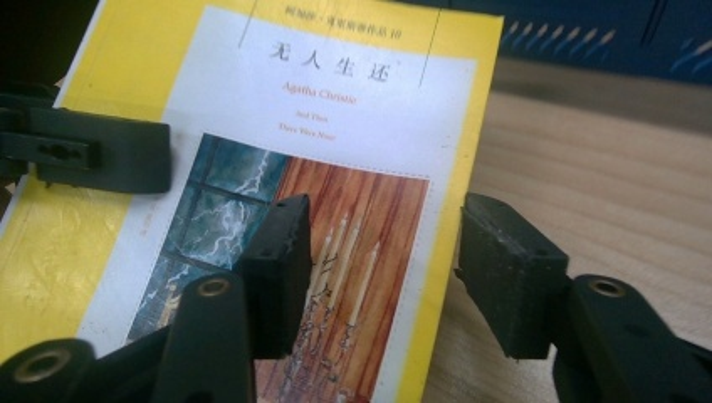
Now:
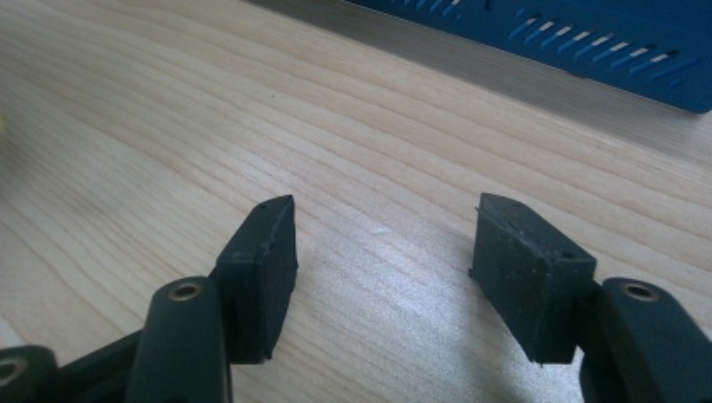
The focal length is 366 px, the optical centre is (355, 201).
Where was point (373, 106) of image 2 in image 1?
[531, 157]
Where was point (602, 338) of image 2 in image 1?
on the gripper
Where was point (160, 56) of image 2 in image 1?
hidden
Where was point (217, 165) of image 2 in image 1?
hidden
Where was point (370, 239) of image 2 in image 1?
moved
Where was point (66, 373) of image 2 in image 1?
on the gripper
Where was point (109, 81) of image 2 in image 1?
hidden
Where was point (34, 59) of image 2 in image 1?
hidden
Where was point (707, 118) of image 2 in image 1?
out of view
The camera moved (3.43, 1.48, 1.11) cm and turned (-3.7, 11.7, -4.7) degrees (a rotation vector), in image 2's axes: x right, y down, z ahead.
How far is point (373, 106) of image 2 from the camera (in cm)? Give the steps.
Same point in image 1: (531, 157)
Lens distortion: small
Without the rotation = (531, 157) rotated by (3.7, -11.7, 4.7) degrees = (451, 148)
Parallax in x = 451 - 373 = 78 px
Pixels from centre = 451 - 355 = 96 px
Depth = (focal length * move right - pixels from centre * move ahead) / parallax = (366 * 3.43 - 96 * 1.11) / 78 = (1255.38 - 106.56) / 78 = 1148.82 / 78 = 14.7 cm
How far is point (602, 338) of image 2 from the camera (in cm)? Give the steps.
Same point in image 1: it moves with the camera, so can't triangulate
Estimated depth ≈ 6.1 cm
